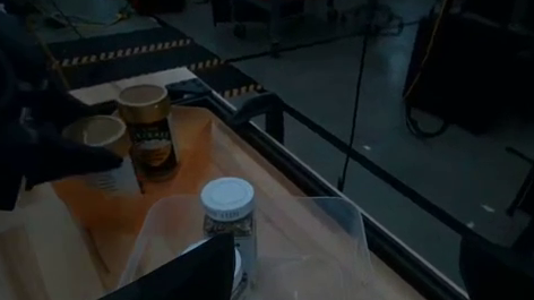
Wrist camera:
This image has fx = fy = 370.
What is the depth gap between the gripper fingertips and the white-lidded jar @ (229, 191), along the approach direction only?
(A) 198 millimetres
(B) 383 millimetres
(A) 198 millimetres

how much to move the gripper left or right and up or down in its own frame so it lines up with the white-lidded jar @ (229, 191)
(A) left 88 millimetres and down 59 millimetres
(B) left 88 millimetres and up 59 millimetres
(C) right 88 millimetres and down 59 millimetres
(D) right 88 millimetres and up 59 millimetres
(A) left 88 millimetres and down 59 millimetres

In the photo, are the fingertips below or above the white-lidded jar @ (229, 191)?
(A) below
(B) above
(A) below

